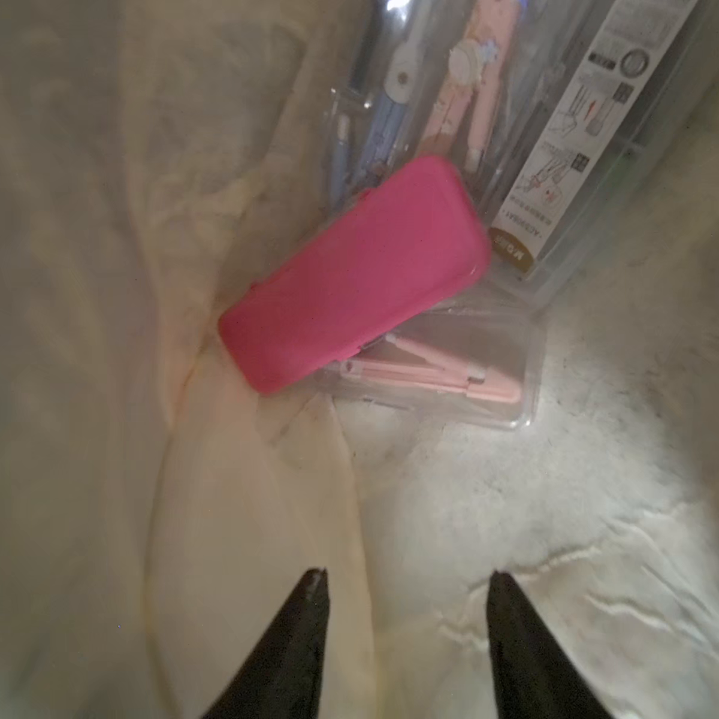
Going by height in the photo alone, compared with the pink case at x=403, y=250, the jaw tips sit lower.
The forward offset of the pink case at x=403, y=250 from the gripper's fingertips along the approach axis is 3.9 in.
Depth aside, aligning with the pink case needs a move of 0.3 in to the left and 2.1 in up.
